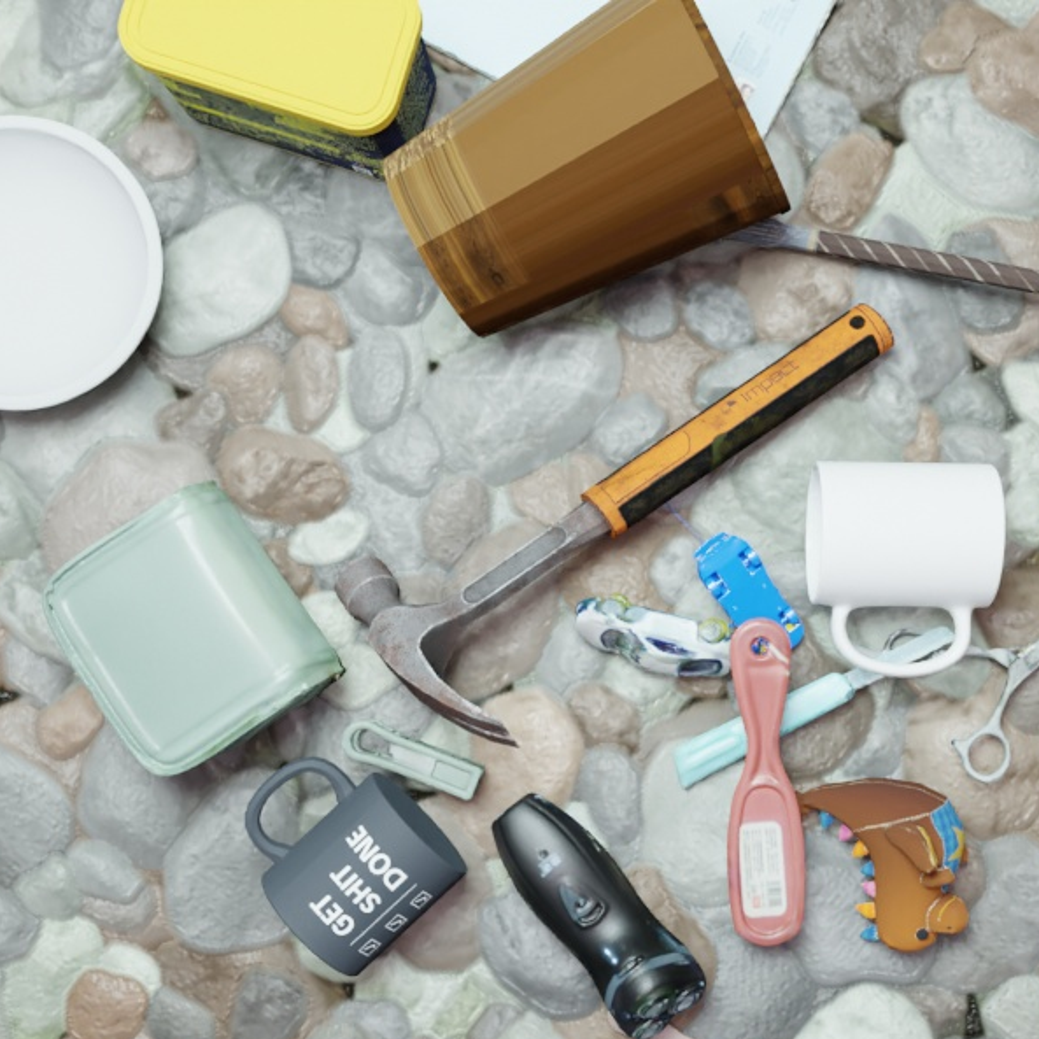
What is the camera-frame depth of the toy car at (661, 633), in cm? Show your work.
Edges: (574, 621), (729, 658)
Real size parallel to the image plane ≈ 8.3 cm
Size in pixels = √((729 − 574)² + (658 − 621)²) = 159 px
Focal length ≈ 1610 px
Distance from the camera = focal length × real size / size in pixels = 1610 × 8.3 / 159 = 84.0 cm
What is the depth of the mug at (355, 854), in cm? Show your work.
Edges: (271, 774), (409, 927)
Real size parallel to the image plane ≈ 10.5 cm
Size in pixels = √((409 − 271)² + (927 − 774)²) = 206 px
Distance from the camera = focal length × real size / size in pixels = 1610 × 10.5 / 206 = 82.1 cm
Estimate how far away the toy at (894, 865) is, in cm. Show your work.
Edges: (894, 779), (894, 951)
Real size parallel to the image plane ≈ 9.1 cm
Size in pixels = 951 − 779 = 172 px
Distance from the camera = focal length × real size / size in pixels = 1610 × 9.1 / 172 = 85.2 cm
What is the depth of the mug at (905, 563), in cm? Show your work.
Edges: (905, 461), (905, 678)
Real size parallel to the image plane ≈ 11.2 cm
Size in pixels = 678 − 461 = 217 px
Distance from the camera = focal length × real size / size in pixels = 1610 × 11.2 / 217 = 83.1 cm
